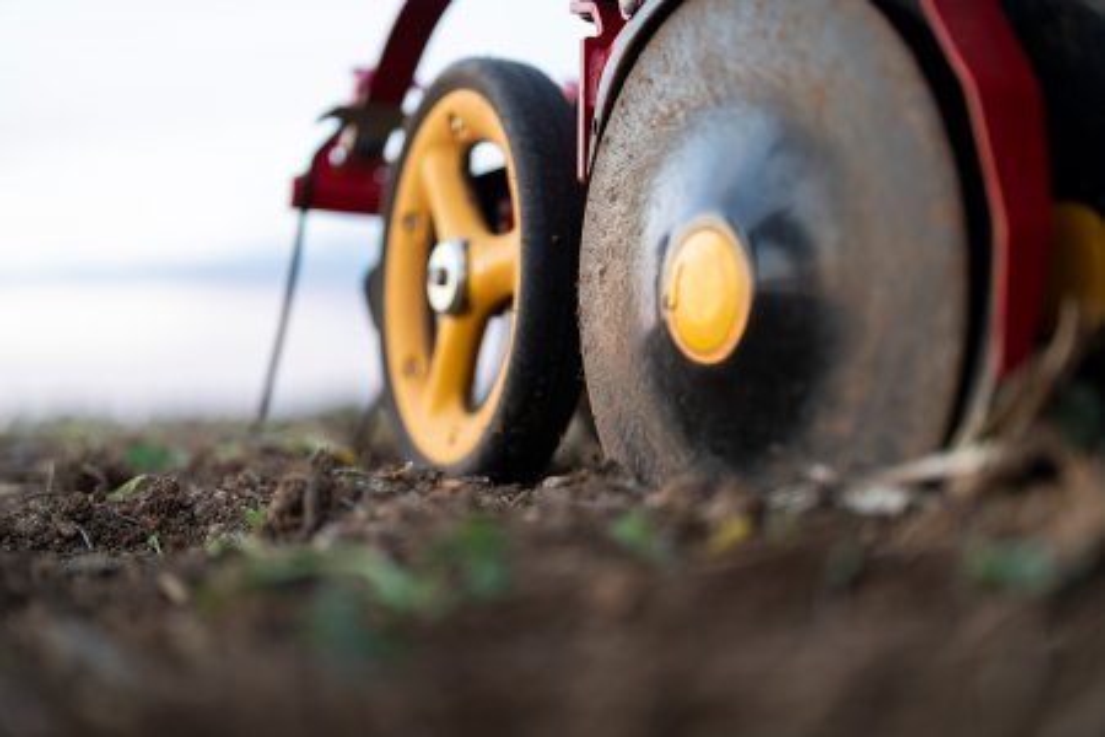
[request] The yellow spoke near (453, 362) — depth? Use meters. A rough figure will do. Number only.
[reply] 1.7
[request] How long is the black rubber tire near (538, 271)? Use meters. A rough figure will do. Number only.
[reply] 0.3
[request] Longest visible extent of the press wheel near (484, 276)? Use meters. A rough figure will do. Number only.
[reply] 0.3
